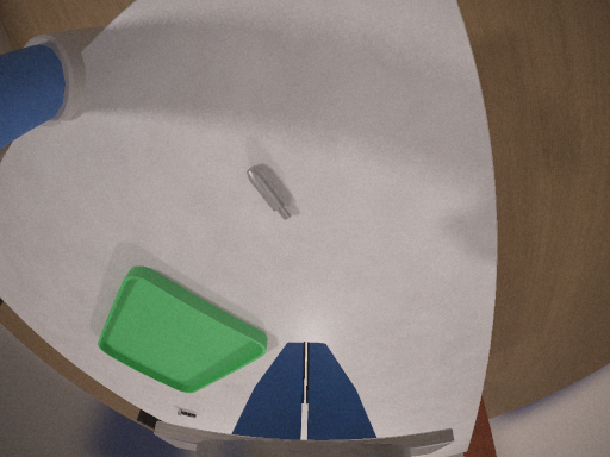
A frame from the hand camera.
**In this picture, the plug seen at 268,192 is left of the gripper or right? Tell me briefly.**
Pretty sure it's left.

**Is the point at 105,195 leftwards compared to the claw?**
yes

**How far must the end effector move forward until its tips are level with the plug seen at 268,192, in millimeters? Tell me briefly.**
The plug seen at 268,192: 136 millimeters.

**The tray seen at 175,333 left of the gripper?**
yes

**tcp to the tray seen at 175,333 along the approach axis, how far
(Unit: millimeters) Tell me briefly.**
141 millimeters forward.

**aim check on the point at 267,102, tolerance 40 millimeters**
no

